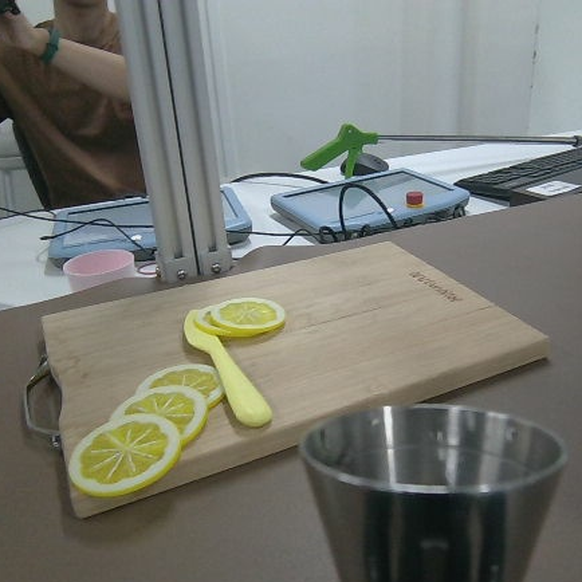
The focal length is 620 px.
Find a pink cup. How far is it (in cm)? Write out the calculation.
Position in the image: (91, 268)
Edges: (67, 275), (133, 258)
Span in pixels = √((133 − 67)² + (275 − 258)²) = 68 px
Physical span ≈ 7.4 cm
Depth = focal length × physical span ÷ span in pixels = 620 × 7.4 ÷ 68 = 67.5 cm
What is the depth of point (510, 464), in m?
0.15
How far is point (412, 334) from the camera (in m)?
0.47
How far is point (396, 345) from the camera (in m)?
0.46
